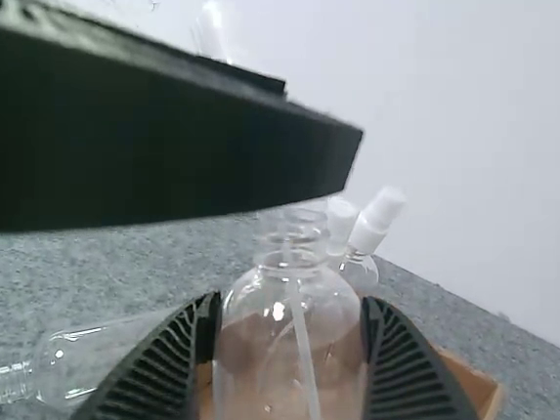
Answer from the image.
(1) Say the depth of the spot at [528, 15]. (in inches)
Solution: 14.9 inches
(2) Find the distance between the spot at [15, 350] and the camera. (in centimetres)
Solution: 27.5 centimetres
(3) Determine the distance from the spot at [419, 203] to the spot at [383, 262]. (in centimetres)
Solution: 7.9 centimetres
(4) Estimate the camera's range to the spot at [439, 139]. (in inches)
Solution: 17.5 inches
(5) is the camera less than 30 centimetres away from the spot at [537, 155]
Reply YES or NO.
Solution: NO
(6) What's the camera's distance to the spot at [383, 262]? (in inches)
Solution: 19.6 inches
